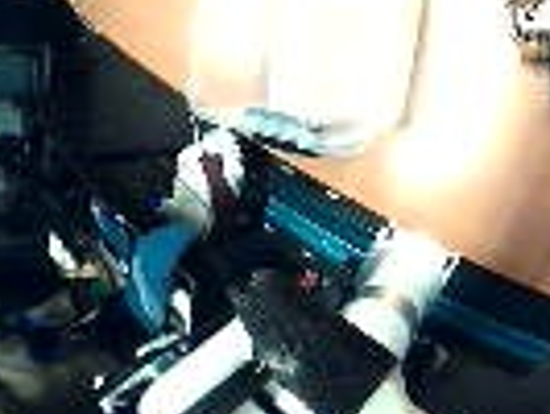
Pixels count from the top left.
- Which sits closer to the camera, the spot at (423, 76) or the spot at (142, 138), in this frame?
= spot at (423, 76)
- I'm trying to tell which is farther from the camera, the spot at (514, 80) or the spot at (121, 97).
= spot at (121, 97)
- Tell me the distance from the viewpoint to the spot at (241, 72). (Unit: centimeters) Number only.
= 50.0
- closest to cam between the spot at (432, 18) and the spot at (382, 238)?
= spot at (432, 18)
